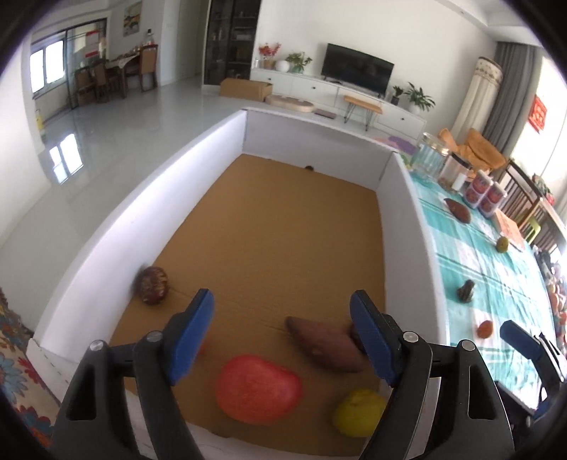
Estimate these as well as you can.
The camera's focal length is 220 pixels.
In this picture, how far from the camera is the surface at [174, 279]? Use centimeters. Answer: 22.0 centimeters
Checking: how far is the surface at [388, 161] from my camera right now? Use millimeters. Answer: 351 millimeters
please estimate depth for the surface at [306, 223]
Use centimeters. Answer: 31.2 centimeters
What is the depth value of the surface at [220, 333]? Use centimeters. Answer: 19.3 centimeters
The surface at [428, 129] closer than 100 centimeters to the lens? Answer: no
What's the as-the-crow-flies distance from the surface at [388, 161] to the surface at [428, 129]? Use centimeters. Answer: 279.1 centimeters
